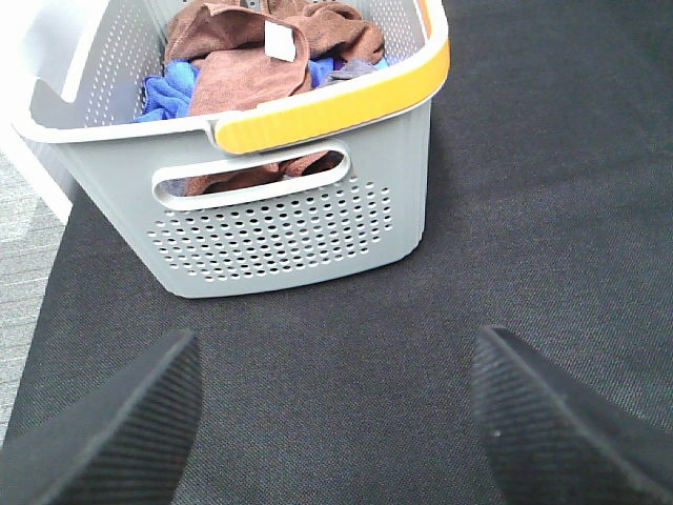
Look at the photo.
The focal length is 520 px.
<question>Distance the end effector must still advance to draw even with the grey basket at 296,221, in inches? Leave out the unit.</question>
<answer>9.5</answer>
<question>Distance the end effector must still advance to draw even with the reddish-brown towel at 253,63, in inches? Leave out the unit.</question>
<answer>15.5</answer>
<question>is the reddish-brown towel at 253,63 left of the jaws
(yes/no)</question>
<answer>yes</answer>
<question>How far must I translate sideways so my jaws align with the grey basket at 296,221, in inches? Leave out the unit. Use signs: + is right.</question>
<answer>-0.9</answer>
